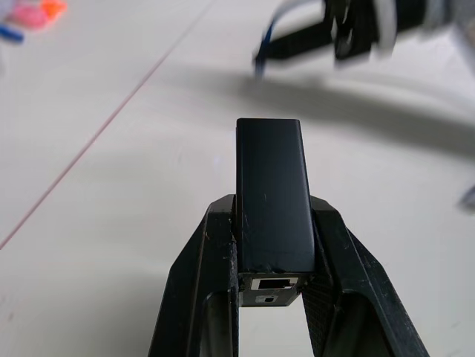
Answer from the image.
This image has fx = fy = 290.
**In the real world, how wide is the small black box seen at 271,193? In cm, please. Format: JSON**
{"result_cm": 1.8}

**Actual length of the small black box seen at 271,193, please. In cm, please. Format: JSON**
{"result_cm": 5.4}

